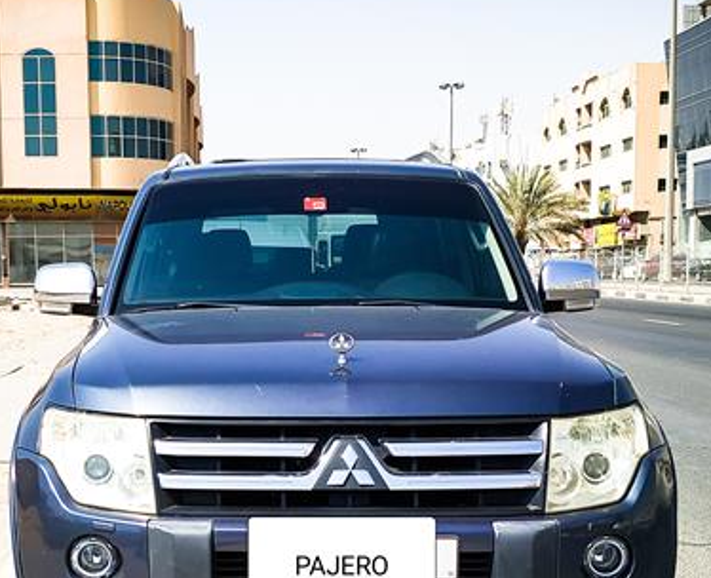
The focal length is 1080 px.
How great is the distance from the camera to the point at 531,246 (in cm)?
7041

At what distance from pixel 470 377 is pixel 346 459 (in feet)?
1.38

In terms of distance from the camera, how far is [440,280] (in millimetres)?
4292

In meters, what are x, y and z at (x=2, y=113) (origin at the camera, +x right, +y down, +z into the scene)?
(-16.65, -8.31, 50.88)

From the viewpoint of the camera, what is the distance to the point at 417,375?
9.87ft

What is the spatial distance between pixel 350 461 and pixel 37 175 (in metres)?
50.6

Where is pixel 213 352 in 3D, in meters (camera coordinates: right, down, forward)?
(-0.41, 0.19, 3.14)

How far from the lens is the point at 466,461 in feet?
9.63

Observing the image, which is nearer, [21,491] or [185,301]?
[21,491]

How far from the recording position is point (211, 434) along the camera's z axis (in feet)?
9.47

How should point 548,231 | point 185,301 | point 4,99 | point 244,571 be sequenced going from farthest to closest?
point 548,231, point 4,99, point 185,301, point 244,571

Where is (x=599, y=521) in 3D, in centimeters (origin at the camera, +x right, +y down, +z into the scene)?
(66, 63, 296)

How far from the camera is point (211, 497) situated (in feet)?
9.37

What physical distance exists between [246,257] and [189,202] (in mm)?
454

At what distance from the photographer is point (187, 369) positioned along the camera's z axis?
2997 mm

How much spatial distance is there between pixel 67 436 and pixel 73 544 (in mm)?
309

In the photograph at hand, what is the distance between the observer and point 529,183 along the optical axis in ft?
225

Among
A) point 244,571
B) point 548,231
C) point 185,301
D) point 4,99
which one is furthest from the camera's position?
point 548,231

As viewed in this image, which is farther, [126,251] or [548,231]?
[548,231]

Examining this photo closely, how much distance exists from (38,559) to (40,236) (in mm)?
50914

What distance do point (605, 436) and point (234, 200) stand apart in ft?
6.66

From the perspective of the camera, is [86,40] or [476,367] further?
[86,40]

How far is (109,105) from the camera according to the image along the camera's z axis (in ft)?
170
